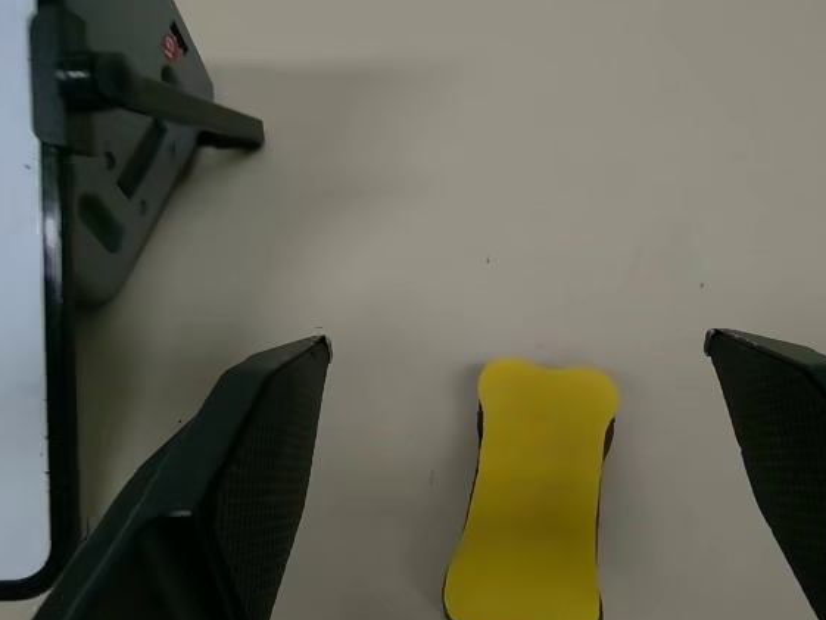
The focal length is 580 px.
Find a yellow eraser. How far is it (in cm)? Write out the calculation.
Position in the image: (533, 542)
Edges: (470, 497), (599, 512)
Span in the image = √((599 - 470)² + (512 - 497)²) = 130 px
True span ≈ 3.3 cm
Depth = focal length × true span / span in the image = 580 × 3.3 / 130 = 14.7 cm
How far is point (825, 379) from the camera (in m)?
0.074
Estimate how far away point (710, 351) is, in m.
0.102
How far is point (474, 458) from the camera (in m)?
0.165
